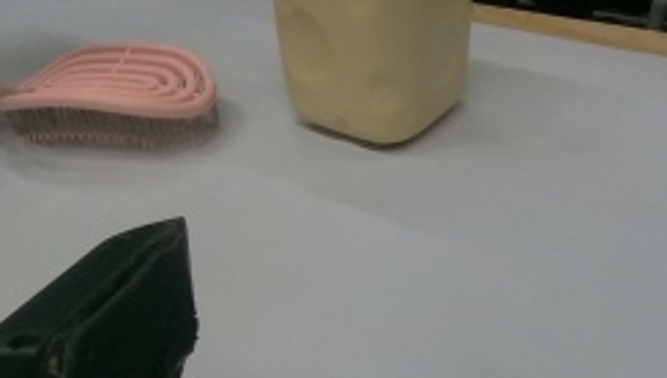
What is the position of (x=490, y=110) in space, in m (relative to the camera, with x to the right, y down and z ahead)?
(0.091, -0.045, 0.337)

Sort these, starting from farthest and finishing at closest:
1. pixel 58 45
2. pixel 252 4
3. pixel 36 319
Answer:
pixel 252 4
pixel 58 45
pixel 36 319

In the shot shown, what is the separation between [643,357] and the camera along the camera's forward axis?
0.190m

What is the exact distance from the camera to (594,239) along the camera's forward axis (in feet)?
0.787

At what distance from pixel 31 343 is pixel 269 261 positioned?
0.189 m

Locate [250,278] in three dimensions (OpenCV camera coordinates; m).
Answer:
(-0.033, 0.036, 0.243)

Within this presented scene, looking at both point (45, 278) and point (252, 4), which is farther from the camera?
point (252, 4)

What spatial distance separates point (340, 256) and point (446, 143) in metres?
0.101

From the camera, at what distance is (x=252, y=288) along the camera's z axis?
23.8 centimetres

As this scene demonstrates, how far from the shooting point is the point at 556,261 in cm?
23.2

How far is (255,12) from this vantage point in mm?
506

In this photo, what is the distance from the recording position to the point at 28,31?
0.514m

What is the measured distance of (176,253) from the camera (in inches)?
3.44

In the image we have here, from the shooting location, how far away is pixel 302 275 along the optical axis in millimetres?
241

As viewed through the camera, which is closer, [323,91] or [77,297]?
[77,297]

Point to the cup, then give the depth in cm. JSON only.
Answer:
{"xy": [373, 6], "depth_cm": 26.4}

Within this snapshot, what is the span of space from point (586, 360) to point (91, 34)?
0.447 meters
